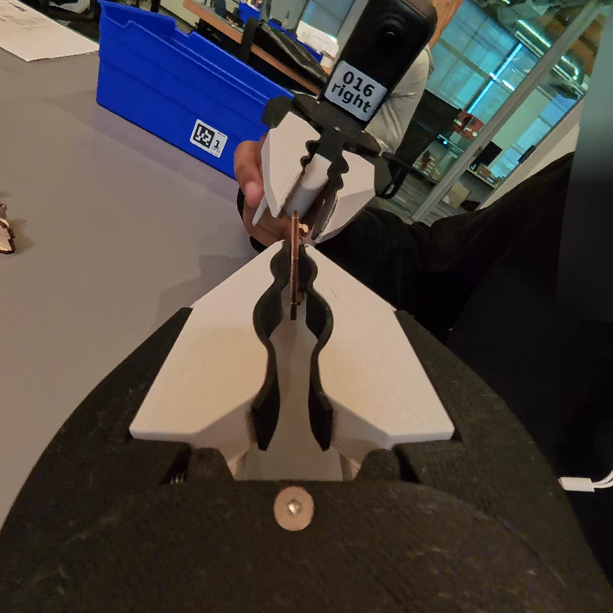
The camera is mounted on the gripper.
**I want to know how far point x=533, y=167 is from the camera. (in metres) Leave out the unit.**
2.604

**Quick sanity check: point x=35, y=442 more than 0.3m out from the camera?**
no

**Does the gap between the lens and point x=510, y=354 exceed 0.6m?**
no

